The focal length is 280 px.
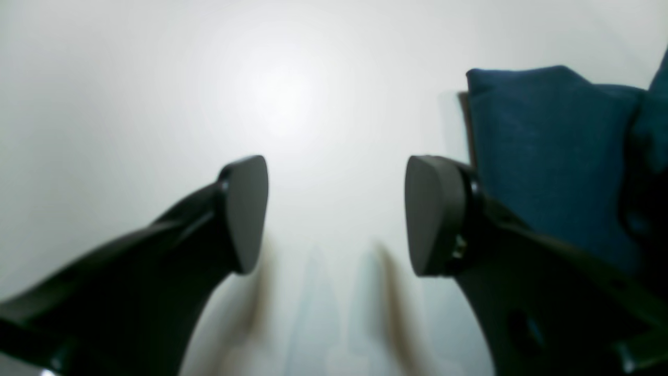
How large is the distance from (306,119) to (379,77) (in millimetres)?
53

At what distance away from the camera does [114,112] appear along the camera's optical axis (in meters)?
0.16

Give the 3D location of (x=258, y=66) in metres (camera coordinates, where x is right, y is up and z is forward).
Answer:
(-0.049, 0.075, 0.170)

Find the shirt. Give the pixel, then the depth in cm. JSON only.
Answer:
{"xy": [548, 157], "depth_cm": 15.8}

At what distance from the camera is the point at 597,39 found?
8.54 inches

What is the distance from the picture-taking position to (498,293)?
0.07m

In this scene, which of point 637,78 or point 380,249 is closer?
point 380,249

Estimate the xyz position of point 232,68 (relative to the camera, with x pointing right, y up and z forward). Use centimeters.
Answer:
(-6.4, 7.3, 16.8)

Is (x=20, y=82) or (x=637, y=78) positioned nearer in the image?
(x=20, y=82)

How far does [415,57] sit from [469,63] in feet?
0.13

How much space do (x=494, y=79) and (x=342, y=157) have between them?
0.339 ft

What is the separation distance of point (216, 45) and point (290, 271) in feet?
0.46

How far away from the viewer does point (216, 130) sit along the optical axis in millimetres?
160

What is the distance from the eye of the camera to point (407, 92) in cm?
17.6

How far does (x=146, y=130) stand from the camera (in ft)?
0.51

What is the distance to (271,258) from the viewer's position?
0.15 m

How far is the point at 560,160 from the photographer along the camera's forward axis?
0.517 feet
